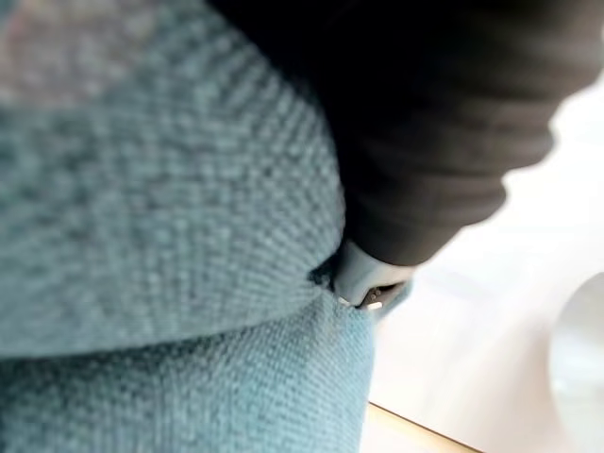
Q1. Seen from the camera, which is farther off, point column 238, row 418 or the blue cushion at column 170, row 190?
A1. Point column 238, row 418

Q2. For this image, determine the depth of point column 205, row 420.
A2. Around 0.083 m

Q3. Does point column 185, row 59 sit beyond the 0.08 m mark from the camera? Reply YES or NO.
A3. NO

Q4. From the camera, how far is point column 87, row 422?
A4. Around 0.062 m

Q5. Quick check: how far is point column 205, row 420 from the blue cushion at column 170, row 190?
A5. Around 0.071 m

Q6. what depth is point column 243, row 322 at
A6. Around 0.075 m

